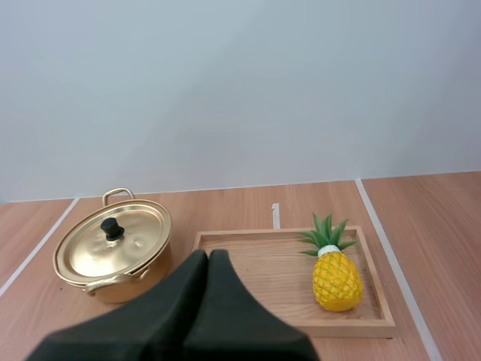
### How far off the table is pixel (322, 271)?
6.1 cm

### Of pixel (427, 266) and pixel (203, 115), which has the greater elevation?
Pixel (203, 115)

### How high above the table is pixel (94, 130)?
15.8 cm

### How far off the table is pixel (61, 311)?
0.0 cm

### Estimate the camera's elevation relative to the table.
35.7 cm

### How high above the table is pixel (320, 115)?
14.2 cm

